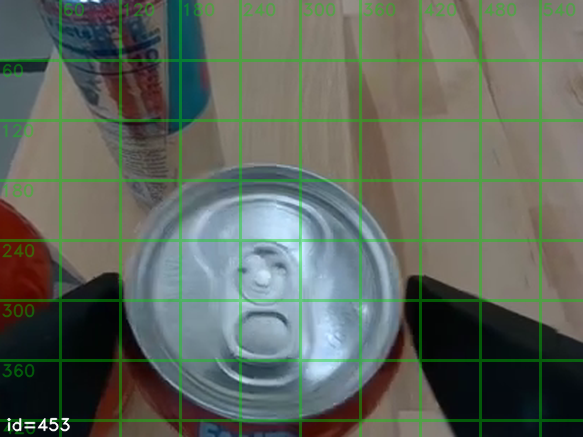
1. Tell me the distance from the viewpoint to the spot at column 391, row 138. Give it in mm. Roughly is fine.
about 447 mm
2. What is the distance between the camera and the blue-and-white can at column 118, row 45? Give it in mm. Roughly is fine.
about 140 mm
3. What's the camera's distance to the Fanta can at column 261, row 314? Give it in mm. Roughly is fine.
about 92 mm
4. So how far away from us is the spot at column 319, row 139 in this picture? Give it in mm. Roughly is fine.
about 259 mm
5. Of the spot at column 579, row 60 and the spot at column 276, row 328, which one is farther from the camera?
the spot at column 579, row 60
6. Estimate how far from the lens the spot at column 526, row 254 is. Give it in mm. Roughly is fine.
about 393 mm
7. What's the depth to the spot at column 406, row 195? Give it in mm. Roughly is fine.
about 417 mm
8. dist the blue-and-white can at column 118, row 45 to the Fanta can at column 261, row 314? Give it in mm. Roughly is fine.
about 100 mm
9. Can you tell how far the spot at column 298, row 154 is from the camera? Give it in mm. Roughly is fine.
about 254 mm
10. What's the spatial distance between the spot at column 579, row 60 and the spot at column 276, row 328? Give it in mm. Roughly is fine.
about 536 mm
